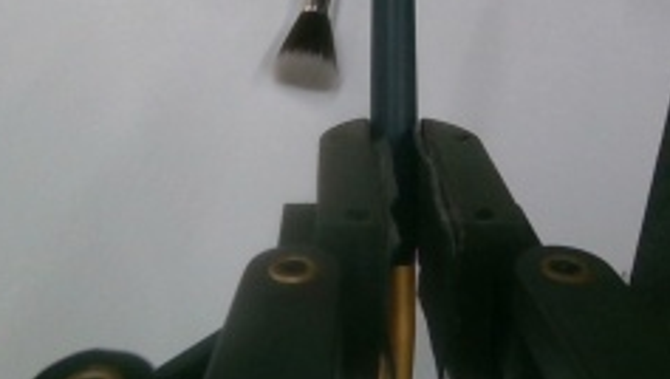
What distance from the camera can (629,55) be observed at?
0.27 m

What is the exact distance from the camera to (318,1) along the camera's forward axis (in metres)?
0.25

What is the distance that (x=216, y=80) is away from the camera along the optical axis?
0.25 meters

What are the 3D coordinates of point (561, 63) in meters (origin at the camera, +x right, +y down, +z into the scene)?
(0.100, -0.056, 0.266)

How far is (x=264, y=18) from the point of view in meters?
0.26

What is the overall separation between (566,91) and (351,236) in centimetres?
21.2

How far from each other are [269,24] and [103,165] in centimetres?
9.1

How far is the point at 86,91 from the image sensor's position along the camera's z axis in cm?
24.0

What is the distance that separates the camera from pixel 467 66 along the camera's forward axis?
26.1 cm

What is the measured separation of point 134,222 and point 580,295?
18.2cm

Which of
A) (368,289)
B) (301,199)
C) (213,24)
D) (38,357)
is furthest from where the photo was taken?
(213,24)

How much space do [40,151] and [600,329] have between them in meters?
0.22

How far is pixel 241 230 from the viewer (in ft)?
0.73

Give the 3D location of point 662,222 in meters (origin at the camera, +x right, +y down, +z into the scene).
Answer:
(0.172, 0.017, 0.322)

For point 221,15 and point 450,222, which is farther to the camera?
point 221,15

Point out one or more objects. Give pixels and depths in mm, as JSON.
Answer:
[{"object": "gold ferrule", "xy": [400, 346], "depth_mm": 93}]

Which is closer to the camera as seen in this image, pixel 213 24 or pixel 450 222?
pixel 450 222

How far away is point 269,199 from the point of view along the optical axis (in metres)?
0.23
